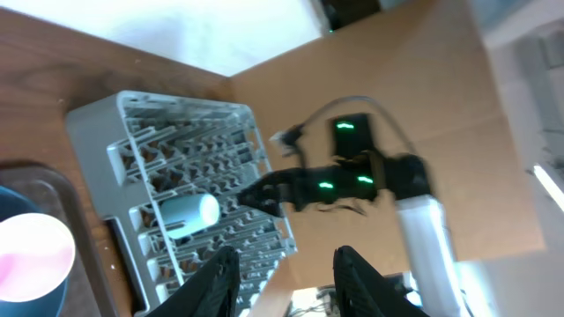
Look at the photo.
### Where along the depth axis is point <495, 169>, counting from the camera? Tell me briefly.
Maybe 816 millimetres.

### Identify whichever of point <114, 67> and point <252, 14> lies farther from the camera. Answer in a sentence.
That's point <252, 14>.

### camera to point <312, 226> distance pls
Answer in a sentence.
I'd say 997 millimetres.

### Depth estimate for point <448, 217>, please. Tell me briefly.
Estimated at 869 millimetres.

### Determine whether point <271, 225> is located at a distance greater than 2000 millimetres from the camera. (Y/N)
N

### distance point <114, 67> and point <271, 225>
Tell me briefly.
Around 565 millimetres.

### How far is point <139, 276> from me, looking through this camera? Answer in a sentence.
Its depth is about 412 millimetres.

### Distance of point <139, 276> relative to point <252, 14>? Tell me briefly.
Best guess: 564 millimetres.

